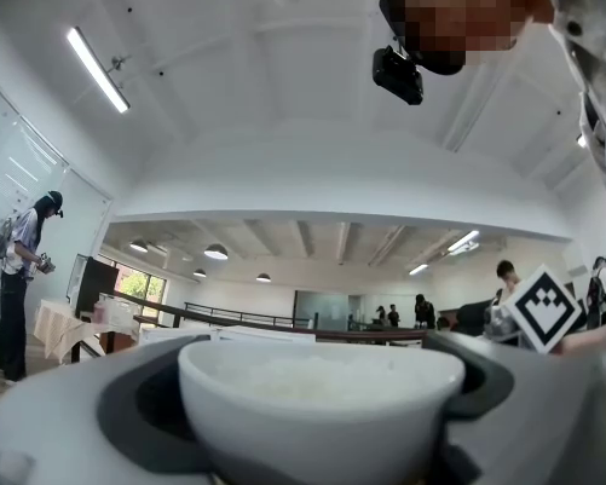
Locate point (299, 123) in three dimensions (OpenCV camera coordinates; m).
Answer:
(-0.073, -1.769, 2.458)

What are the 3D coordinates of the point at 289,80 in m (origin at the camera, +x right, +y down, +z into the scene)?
(-0.203, -2.101, 1.923)

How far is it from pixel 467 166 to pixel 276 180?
2.684m

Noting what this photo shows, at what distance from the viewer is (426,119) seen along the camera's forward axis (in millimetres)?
1965

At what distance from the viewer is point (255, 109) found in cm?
235.2

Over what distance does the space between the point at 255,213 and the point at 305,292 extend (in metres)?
4.415

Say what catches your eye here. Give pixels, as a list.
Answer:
- bowl (319, 409)

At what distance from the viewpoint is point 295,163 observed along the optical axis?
7.168 ft

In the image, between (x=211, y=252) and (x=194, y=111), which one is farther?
(x=211, y=252)

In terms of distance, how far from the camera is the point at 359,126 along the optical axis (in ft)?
7.643

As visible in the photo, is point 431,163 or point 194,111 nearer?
point 431,163

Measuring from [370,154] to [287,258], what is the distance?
484.3 cm

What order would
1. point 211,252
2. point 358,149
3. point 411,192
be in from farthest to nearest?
1. point 211,252
2. point 358,149
3. point 411,192

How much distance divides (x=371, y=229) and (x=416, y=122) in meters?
3.218

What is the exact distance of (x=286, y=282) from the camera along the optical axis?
6099mm

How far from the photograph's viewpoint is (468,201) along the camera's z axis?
1732 mm

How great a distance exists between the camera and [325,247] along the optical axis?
616.4 cm

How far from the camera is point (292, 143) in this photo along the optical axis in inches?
91.74
